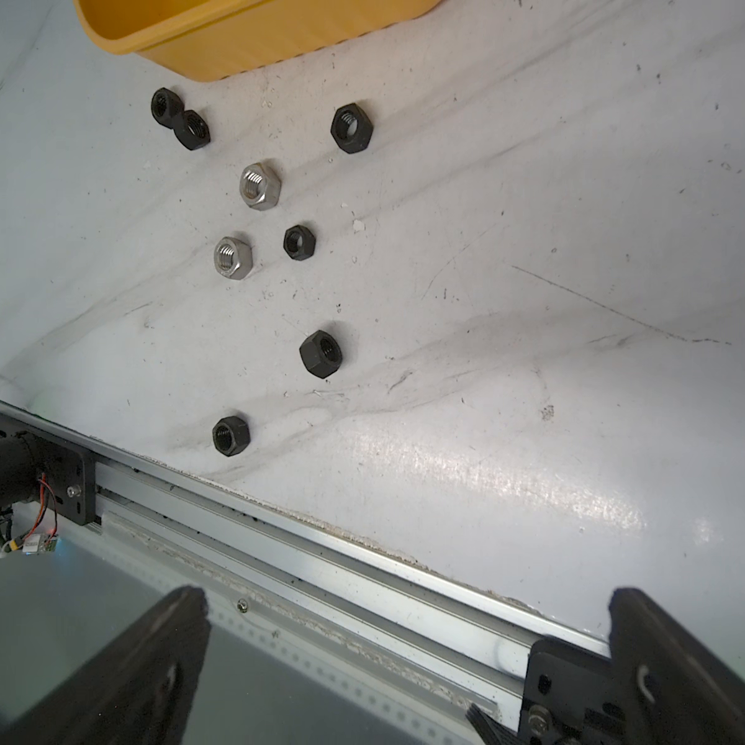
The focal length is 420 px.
(1) In this image, should the gripper shift left or right to narrow the gap between itself and the small black nut @ (231, 433)?
Solution: left
(2) To avoid the silver nut @ (231, 254), does the gripper need to move down or up in the image?
Solution: down
(3) If the gripper moves 300 mm straight forward, do its fingertips overshoot the position level with the small black nut @ (231, 433)?
Solution: yes
(4) As pictured, are the gripper fingers to the left or the right of the silver nut @ (231, 254)?
Solution: right
(5) To drag the small black nut @ (231, 433) across to the silver nut @ (231, 254), does it go up or down in the image?
Solution: up
